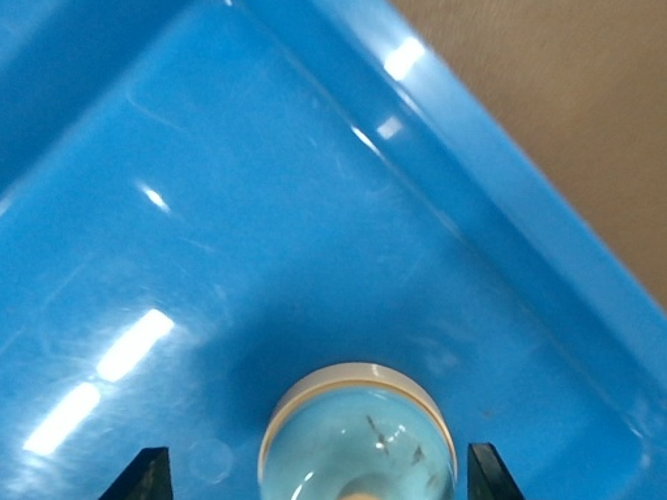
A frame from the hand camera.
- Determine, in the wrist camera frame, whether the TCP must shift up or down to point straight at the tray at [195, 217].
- up
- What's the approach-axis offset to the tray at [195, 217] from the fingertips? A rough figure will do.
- ~0.01 m
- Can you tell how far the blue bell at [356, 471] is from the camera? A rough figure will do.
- ~0.14 m
